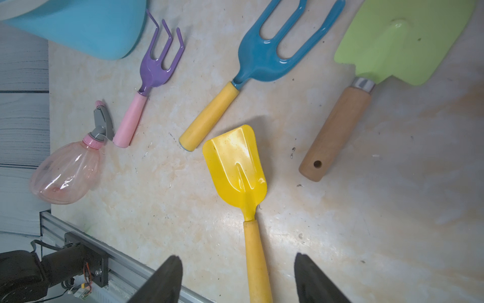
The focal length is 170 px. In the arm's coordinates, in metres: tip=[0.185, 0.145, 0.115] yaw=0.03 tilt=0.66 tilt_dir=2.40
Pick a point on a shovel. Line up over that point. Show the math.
Shovel: at (400, 36)
Going straight down, the gripper lands at: (285, 207)
Error right in the picture ≈ 0.088 m
Error up in the picture ≈ 0.140 m
Picture right, in the arm's axes = (cos(yaw), sin(yaw)) = (cos(0.03), sin(0.03)) = (1.000, 0.030)
Picture up, in the arm's axes = (-sin(yaw), cos(yaw)) = (-0.030, 1.000)
Move = error right · picture right + error up · picture up = 0.088 · (1.000, 0.030) + 0.140 · (-0.030, 1.000) = (0.084, 0.143) m
New position = tip + move = (0.185, 0.145) + (0.084, 0.143) = (0.269, 0.288) m
Distance to move = √(0.084² + 0.143²) = 0.166 m
Lined up before moving (within 0.02 m)? 0.166 ≥ 0.02, so no
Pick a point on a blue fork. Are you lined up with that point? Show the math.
Blue fork: at (263, 66)
Going straight down, the gripper lands at: (285, 207)
Error right in the picture ≈ -0.025 m
Error up in the picture ≈ 0.145 m
Picture right, in the arm's axes = (cos(yaw), sin(yaw)) = (cos(0.03), sin(0.03)) = (1.000, 0.030)
Picture up, in the arm's axes = (-sin(yaw), cos(yaw)) = (-0.030, 1.000)
Move = error right · picture right + error up · picture up = -0.025 · (1.000, 0.030) + 0.145 · (-0.030, 1.000) = (-0.029, 0.144) m
New position = tip + move = (0.185, 0.145) + (-0.029, 0.144) = (0.156, 0.289) m
Distance to move = √((-0.029)² + 0.144²) = 0.147 m
Lined up (within 0.02 m)? 0.147 ≥ 0.02, so no
